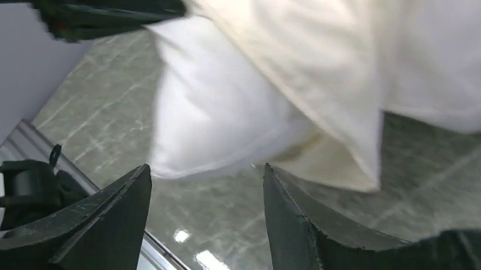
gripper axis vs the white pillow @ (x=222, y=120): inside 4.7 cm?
Yes
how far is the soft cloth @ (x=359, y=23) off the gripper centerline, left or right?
Right: 9.0 cm
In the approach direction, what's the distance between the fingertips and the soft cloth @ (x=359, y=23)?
~9.7 cm
